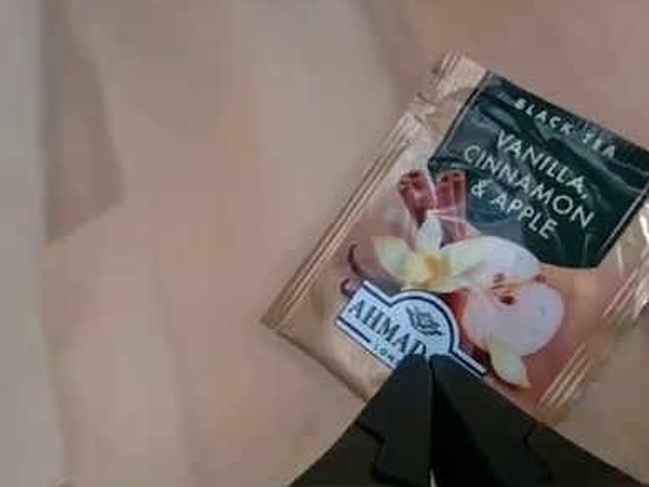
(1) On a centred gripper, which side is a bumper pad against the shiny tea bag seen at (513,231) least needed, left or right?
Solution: left
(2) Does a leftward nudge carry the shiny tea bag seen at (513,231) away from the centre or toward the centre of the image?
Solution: toward the centre
